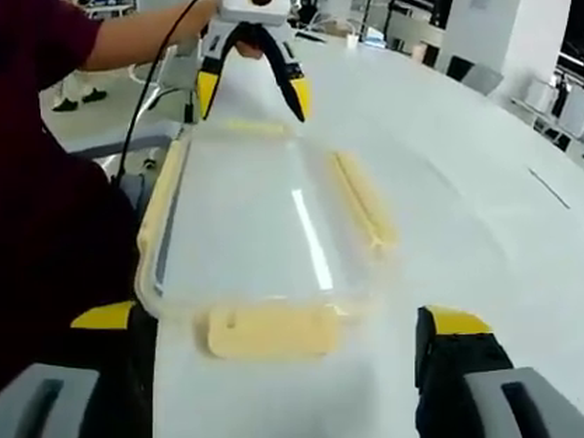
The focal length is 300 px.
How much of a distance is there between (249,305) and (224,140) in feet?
0.598

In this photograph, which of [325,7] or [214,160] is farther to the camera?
[325,7]

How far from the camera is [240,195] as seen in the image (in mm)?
218

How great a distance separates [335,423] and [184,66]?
4.757ft

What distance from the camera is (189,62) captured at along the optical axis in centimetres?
119.3

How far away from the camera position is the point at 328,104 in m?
0.429

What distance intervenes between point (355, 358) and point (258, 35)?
1.109ft

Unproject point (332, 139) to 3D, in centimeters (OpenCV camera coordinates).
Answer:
(4.7, -9.0, 32.8)

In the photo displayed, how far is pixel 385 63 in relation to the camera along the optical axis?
39.97 inches

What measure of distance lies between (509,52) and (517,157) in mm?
2559

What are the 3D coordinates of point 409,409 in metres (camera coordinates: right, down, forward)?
(0.057, 0.095, 0.115)

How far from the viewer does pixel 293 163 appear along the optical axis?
0.877 ft

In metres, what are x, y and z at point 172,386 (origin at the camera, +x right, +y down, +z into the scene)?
(-0.050, 0.075, 0.107)

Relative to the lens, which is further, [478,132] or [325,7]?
[325,7]

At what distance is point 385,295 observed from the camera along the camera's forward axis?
0.170m

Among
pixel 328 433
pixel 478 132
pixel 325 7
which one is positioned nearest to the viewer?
pixel 328 433

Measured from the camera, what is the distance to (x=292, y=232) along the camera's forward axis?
7.76 inches

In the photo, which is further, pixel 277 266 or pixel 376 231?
pixel 376 231

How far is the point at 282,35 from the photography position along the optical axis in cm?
29.4

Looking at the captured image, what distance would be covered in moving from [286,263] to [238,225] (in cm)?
4.2

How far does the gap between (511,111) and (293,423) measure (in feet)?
10.421

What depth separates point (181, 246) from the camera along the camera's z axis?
0.168 m

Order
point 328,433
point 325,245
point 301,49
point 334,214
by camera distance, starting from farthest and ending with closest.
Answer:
point 301,49 > point 334,214 > point 325,245 > point 328,433
